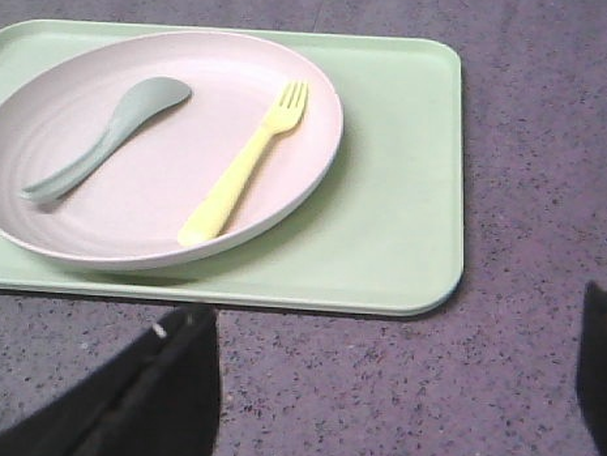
(1) Which half of a non-mirrored copy of this photo contains the part of the plate at pixel (x=118, y=224), right or left?
Solution: left
(2) If the plate at pixel (x=118, y=224) slid sideways at a constant speed, which way, right or left, would get it out of the photo later?
Solution: right
